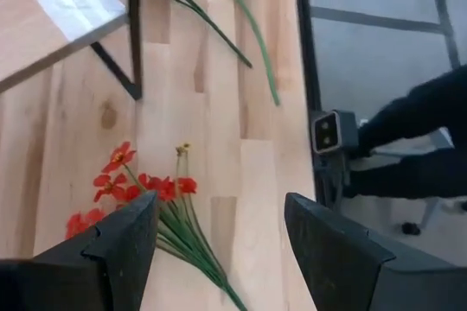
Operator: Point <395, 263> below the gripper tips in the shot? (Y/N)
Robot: Y
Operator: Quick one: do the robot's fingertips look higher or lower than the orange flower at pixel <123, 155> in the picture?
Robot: lower
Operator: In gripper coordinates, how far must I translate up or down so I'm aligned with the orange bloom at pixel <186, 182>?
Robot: down 2.9in
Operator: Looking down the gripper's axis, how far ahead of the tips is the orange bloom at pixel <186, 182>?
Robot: 7.2in
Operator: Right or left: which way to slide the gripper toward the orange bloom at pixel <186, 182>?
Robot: left
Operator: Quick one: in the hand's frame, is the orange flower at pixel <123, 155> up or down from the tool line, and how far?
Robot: down 1.2in
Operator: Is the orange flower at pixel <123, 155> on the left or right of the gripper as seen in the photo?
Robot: left
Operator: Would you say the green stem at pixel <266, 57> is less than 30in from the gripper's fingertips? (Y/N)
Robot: Y
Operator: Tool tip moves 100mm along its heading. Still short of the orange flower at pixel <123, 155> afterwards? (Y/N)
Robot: Y
